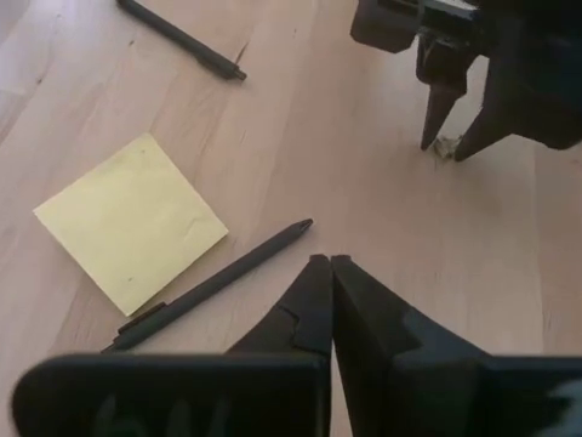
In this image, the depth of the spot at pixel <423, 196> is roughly 10.9 inches.
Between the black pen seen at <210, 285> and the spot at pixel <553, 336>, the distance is 8.3 inches.
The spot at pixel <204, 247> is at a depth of 9.4 inches.
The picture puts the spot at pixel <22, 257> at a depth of 9.4 inches.
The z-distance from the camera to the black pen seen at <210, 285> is 9.2 inches.
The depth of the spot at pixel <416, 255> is 10.2 inches.
